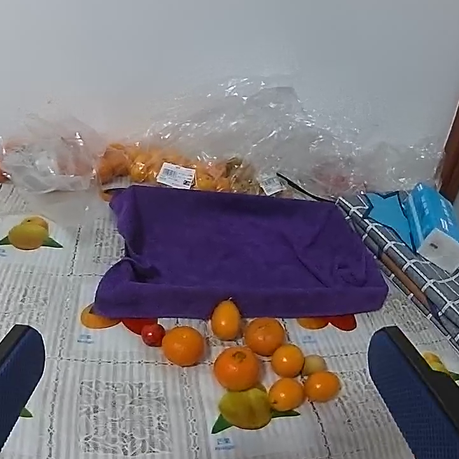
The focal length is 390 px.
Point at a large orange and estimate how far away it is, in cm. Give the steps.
Position in the image: (237, 368)
Endpoints: (213, 368), (260, 368)
Size in pixels = 260 - 213 = 47 px
Physical size ~ 4.3 cm
Distance = focal length * physical size / size in pixels = 390 * 4.3 / 47 = 35.7 cm
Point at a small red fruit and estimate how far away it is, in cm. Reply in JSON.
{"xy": [151, 333], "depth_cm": 37.6}
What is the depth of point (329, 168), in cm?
71.5
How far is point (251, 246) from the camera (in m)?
0.546
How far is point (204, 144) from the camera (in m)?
0.674
